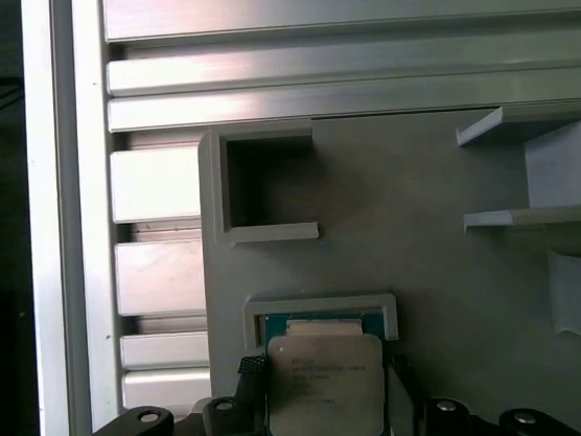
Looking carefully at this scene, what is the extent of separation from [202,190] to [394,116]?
0.282ft

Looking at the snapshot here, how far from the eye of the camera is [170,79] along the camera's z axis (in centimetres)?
18.1

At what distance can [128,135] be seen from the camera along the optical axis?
0.18m

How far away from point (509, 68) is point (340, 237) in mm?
104

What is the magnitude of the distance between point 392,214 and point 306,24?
9.0cm

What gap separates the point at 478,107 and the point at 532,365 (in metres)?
0.11

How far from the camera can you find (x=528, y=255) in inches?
6.55

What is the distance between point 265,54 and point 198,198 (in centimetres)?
6.9

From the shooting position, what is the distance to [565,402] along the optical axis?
0.17 m

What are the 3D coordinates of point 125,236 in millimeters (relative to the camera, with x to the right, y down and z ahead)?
(-73, 8, 185)

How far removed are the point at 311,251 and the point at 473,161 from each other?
0.250 ft

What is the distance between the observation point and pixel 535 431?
10.0cm

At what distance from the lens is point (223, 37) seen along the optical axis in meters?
0.18

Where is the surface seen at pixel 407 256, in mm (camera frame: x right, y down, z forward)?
(48, 16, 169)

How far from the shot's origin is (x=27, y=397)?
3.392ft

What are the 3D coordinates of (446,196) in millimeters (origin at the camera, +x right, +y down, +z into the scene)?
(64, -9, 168)

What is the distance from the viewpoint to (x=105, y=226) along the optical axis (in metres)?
0.18

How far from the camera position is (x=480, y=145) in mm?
166
